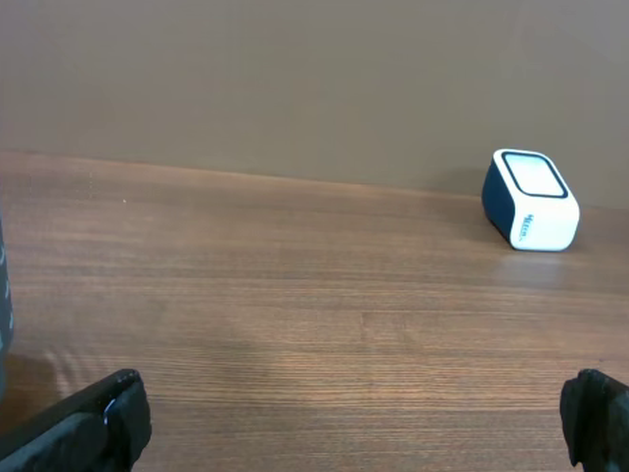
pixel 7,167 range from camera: 57 cm
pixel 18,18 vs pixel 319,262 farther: pixel 18,18
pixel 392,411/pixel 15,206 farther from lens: pixel 15,206
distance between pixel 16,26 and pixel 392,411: 59 cm
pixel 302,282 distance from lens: 42 cm
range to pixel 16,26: 54 cm
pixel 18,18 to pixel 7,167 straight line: 17 cm
